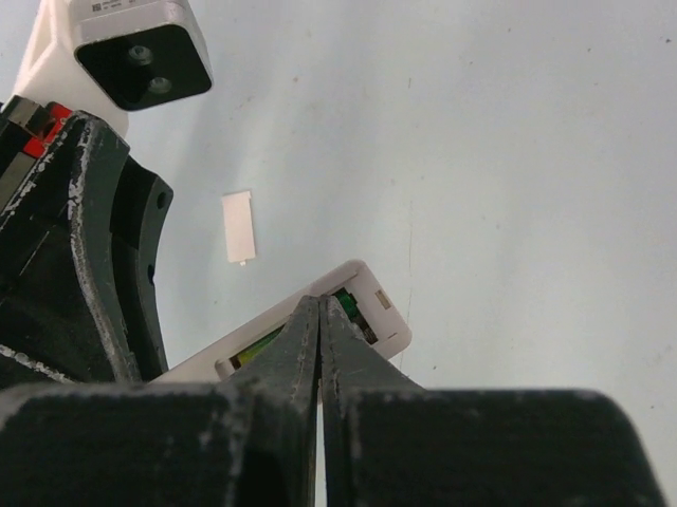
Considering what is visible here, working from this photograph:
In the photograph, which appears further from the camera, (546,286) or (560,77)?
(560,77)

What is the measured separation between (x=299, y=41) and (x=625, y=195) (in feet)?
1.031

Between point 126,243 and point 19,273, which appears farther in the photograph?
point 126,243

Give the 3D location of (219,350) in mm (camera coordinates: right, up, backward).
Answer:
(-39, -31, -145)

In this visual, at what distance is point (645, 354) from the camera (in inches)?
12.65

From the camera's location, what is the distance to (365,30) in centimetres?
43.1

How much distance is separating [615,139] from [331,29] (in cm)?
26.8

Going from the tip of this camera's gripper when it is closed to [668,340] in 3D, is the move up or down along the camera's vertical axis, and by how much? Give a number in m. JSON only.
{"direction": "down", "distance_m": 0.043}

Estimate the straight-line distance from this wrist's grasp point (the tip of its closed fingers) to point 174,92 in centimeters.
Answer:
11.1

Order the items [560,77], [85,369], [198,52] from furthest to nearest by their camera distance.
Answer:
[560,77] → [198,52] → [85,369]

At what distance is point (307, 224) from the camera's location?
1.252ft

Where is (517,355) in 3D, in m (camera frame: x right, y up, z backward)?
(0.129, -0.074, -0.332)

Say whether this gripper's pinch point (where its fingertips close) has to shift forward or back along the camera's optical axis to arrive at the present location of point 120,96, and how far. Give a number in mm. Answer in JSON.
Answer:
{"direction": "forward", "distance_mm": 29}

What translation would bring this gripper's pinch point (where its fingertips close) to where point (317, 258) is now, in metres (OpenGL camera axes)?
(-0.011, 0.014, -0.223)

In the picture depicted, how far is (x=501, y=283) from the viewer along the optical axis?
34.8cm

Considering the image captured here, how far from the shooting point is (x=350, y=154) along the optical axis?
15.53 inches

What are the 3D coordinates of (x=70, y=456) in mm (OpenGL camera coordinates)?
(-19, -14, -31)

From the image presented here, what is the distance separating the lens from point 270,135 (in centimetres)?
41.1

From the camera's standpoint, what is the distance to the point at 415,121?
396mm

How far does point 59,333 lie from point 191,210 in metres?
0.272

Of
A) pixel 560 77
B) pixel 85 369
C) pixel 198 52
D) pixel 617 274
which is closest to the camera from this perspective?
pixel 85 369

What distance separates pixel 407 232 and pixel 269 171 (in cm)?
13.3

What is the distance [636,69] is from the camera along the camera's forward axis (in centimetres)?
38.3

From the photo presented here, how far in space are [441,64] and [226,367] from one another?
0.358m

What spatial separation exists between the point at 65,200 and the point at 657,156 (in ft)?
1.323

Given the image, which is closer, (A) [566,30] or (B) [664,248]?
(B) [664,248]

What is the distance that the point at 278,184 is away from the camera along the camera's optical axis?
1.298ft
